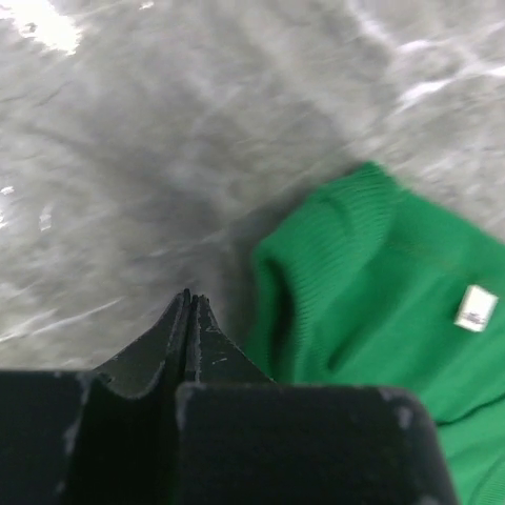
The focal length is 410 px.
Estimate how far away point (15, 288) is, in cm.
13.8
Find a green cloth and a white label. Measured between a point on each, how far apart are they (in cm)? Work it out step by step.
Green cloth: pixel (386, 289), depth ≈ 16.6 cm
White label: pixel (478, 304), depth ≈ 17.9 cm
Gap in the image plane ≈ 4.7 cm
Depth gap = 17.9 - 16.6 = 1.3 cm
Distance = sqrt(gap in the image plane^2 + depth gap^2) = sqrt(4.7^2 + 1.3^2) = 4.9 cm
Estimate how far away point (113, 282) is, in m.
0.146
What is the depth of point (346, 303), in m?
0.167
